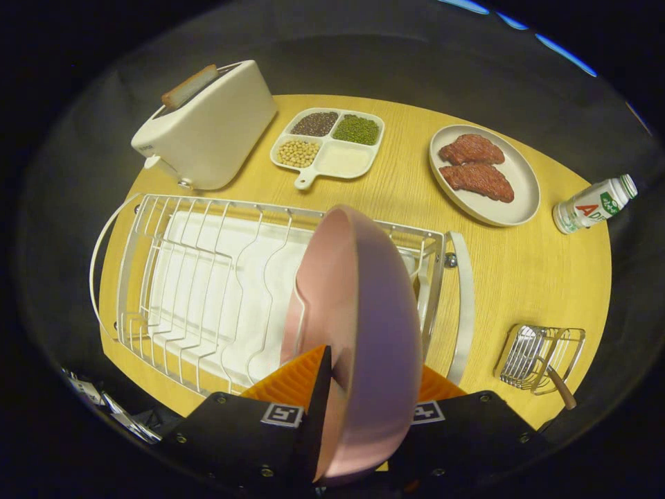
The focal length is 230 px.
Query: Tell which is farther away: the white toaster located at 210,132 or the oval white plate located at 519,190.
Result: oval white plate
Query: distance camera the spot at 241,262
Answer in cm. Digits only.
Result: 27.7
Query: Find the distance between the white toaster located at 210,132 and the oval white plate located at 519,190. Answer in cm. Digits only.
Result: 47.2
